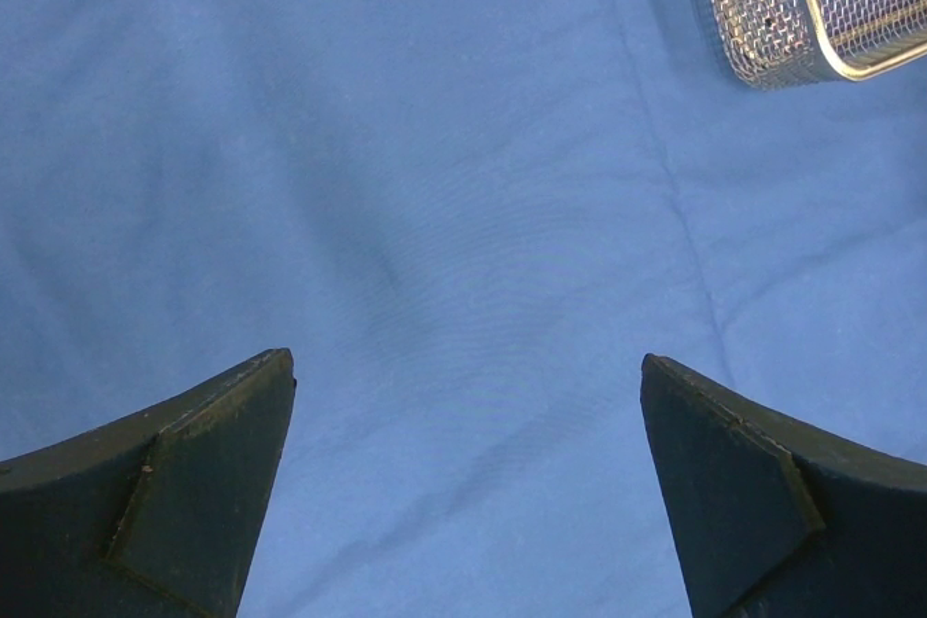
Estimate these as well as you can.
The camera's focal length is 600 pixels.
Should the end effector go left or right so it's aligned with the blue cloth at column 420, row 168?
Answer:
Left, that's it.
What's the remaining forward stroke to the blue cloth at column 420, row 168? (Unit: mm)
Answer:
Approx. 146 mm.
